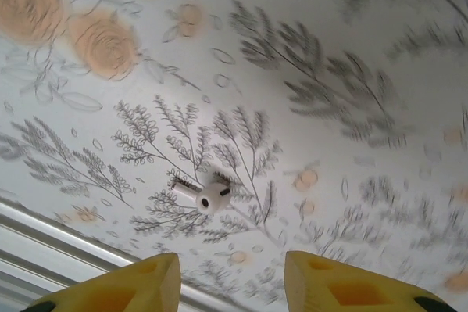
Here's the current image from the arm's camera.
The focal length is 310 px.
[INFO] remaining stroke from the jaw tips to the metal rail at (70, 235): 8.1 centimetres.
[INFO] required lateral move for the metal rail at (70, 235): Left.
